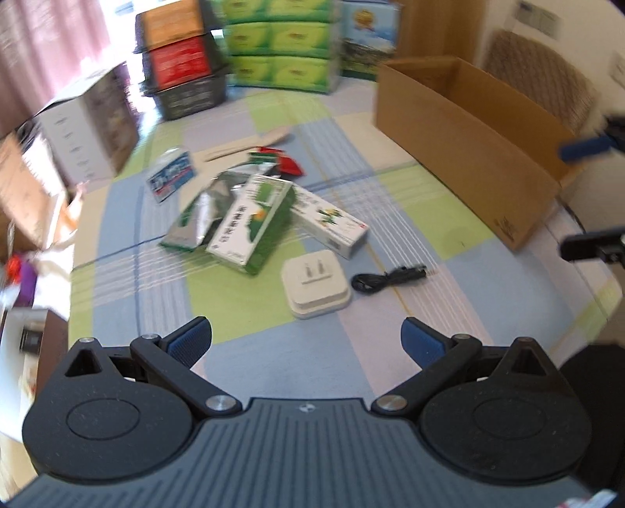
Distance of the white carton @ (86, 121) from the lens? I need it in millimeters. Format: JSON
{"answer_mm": 340}
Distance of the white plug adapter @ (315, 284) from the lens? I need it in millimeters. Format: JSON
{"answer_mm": 286}
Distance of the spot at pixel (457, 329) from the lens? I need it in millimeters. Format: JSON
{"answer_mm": 275}
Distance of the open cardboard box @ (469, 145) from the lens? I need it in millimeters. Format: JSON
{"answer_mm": 319}
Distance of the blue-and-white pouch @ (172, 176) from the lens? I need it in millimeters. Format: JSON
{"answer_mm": 388}
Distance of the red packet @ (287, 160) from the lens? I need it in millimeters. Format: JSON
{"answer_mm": 410}
